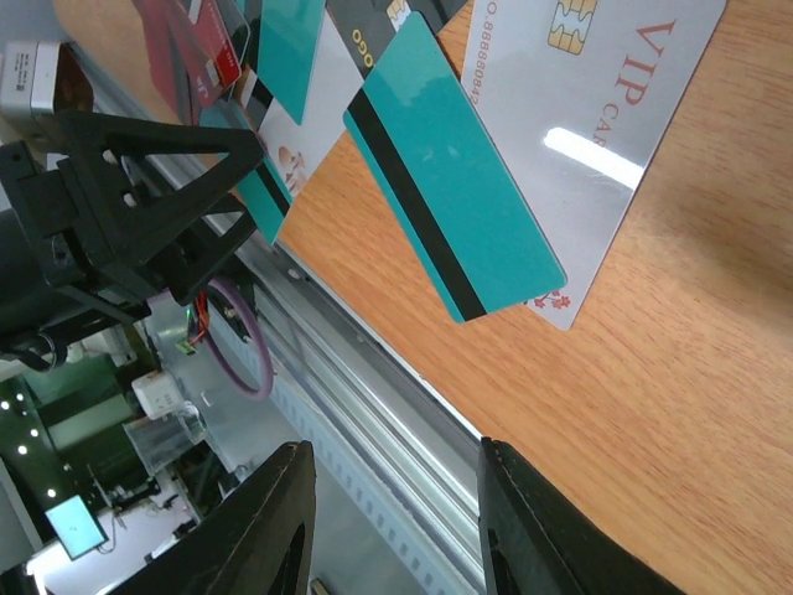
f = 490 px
- If a flashlight at the black Vip card located at x=367, y=24 were aimed straight at the white vip card located at x=574, y=83, which way across the photo would its beam point, left or right?
= right
- Which way, left or right, should the view swing so the shot moves off the black Vip card located at x=367, y=24 and onto the white vip card located at x=574, y=83?
= right
